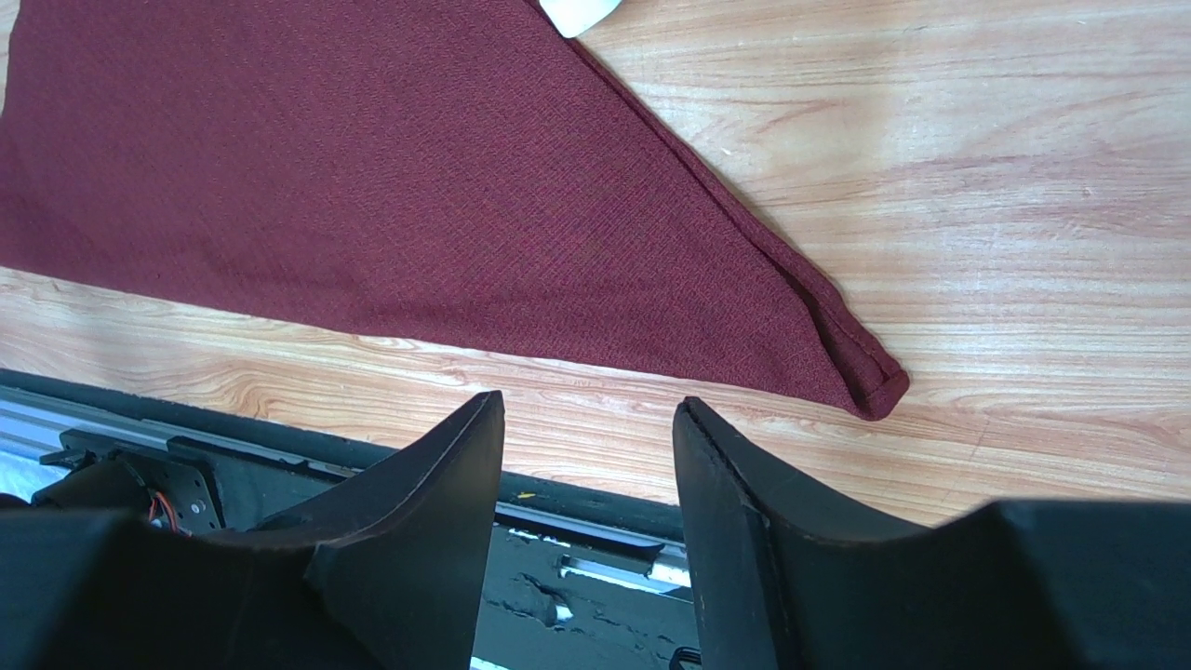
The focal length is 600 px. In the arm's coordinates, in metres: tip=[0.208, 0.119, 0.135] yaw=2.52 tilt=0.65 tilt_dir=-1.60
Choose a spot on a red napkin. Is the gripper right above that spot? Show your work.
Red napkin: pixel (369, 168)
Where the gripper would land: (701, 280)
Error right in the picture ≈ -0.174 m
Error up in the picture ≈ 0.042 m
Picture right, in the arm's axes = (cos(yaw), sin(yaw)) = (cos(2.52), sin(2.52)) = (-0.813, 0.582)
Picture up, in the arm's axes = (-sin(yaw), cos(yaw)) = (-0.582, -0.813)
Move = error right · picture right + error up · picture up = -0.174 · (-0.813, 0.582) + 0.042 · (-0.582, -0.813) = (0.117, -0.135) m
New position = tip + move = (0.208, 0.119) + (0.117, -0.135) = (0.325, -0.016) m
Length of the move = √(0.117² + (-0.135)²) = 0.179 m
Lined up (within 0.02 m)? 0.179 ≥ 0.02, so no
